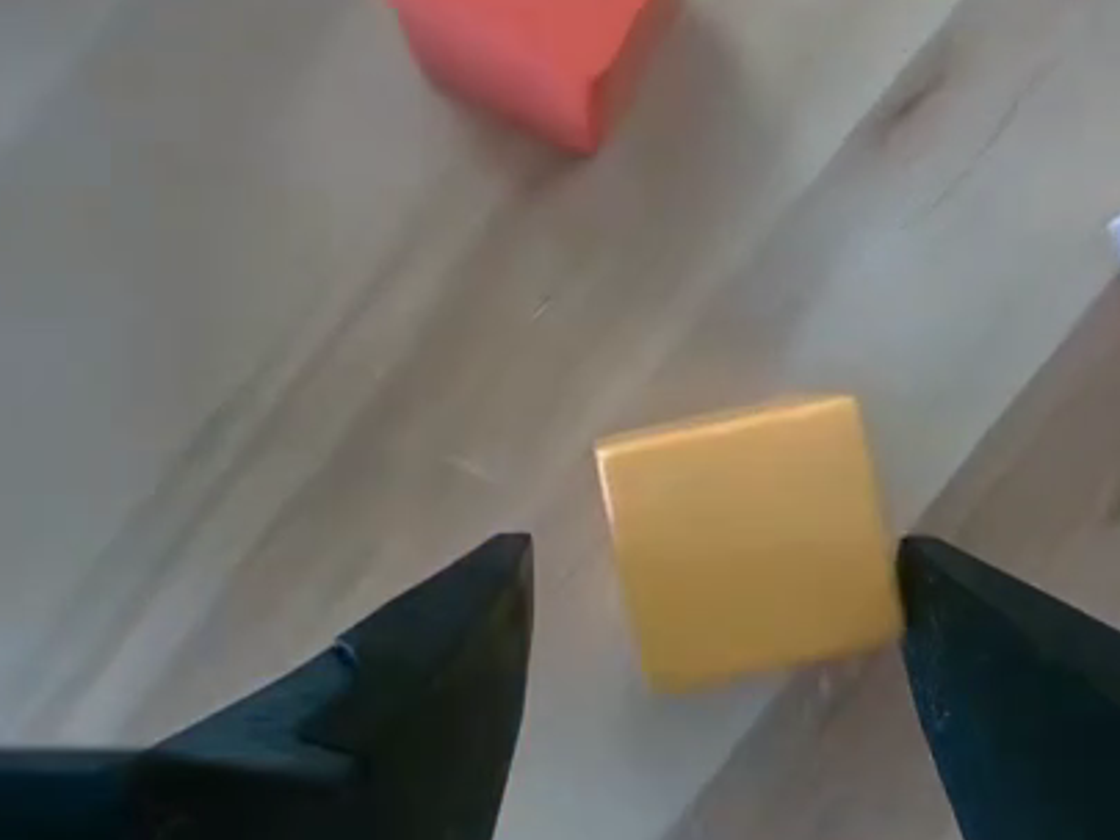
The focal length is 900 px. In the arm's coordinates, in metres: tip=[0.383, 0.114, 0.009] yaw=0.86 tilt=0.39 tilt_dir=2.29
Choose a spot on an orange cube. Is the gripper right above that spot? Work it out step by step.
Orange cube: at (535, 1)
Where the gripper would land: (730, 581)
Gap right in the picture ~ -0.023 m
Gap up in the picture ~ 0.066 m
Picture right, in the arm's axes = (cos(yaw), sin(yaw)) = (cos(0.86), sin(0.86)) = (0.652, 0.758)
Picture up, in the arm's axes = (-sin(yaw), cos(yaw)) = (-0.758, 0.652)
Move = gap right * picture right + gap up * picture up = -0.023 * (0.652, 0.758) + 0.066 * (-0.758, 0.652) = (-0.065, 0.026) m
Goal = tip + move = (0.383, 0.114) + (-0.065, 0.026) = (0.318, 0.140) m
Length of the move = sqrt((-0.065)**2 + 0.026**2) = 0.070 m
Lined up (within 0.02 m)? 0.070 >= 0.02, so no
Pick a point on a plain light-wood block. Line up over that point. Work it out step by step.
Plain light-wood block: at (742, 504)
Where the gripper would land: (730, 581)
Gap right in the picture ~ 0.000 m
Gap up in the picture ~ 0.009 m
Picture right, in the arm's axes = (cos(yaw), sin(yaw)) = (cos(0.86), sin(0.86)) = (0.652, 0.758)
Picture up, in the arm's axes = (-sin(yaw), cos(yaw)) = (-0.758, 0.652)
Move = gap right * picture right + gap up * picture up = 0.000 * (0.652, 0.758) + 0.009 * (-0.758, 0.652) = (-0.007, 0.006) m
Goal = tip + move = (0.383, 0.114) + (-0.007, 0.006) = (0.376, 0.120) m
Length of the move = sqrt((-0.007)**2 + 0.006**2) = 0.009 m
Lined up before the move (within 0.02 m)? 0.009 < 0.02, so yes
